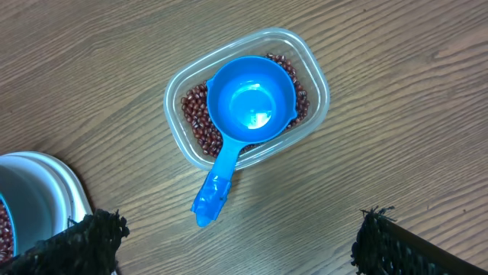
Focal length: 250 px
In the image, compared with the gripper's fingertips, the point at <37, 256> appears lower.
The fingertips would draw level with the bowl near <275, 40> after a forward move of 20 centimeters.
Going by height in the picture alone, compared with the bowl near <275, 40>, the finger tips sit lower.
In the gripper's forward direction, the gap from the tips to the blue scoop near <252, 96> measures 19 centimeters.
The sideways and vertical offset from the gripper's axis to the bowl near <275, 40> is 3 centimeters right and 5 centimeters up.
